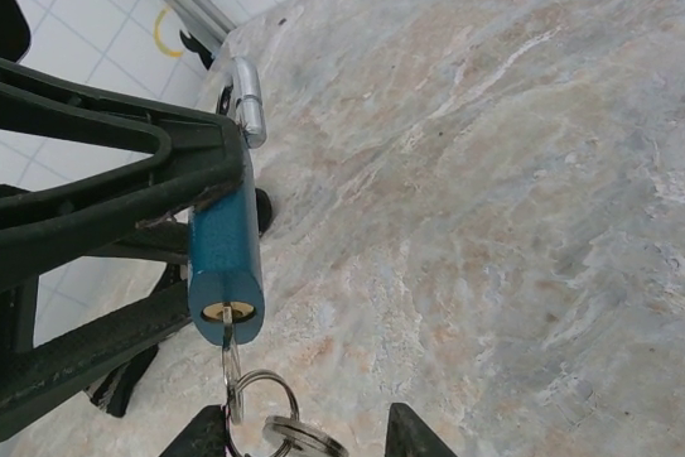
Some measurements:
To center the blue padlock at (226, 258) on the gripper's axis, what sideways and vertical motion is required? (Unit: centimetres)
The gripper should go 1.4 cm left and 3.3 cm up.
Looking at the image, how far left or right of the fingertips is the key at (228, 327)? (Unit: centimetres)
Probably 1.6 cm left.
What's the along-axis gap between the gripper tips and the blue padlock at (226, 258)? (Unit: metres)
Approximately 0.008 m.
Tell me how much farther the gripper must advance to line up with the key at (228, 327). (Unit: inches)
0.5 in ahead.
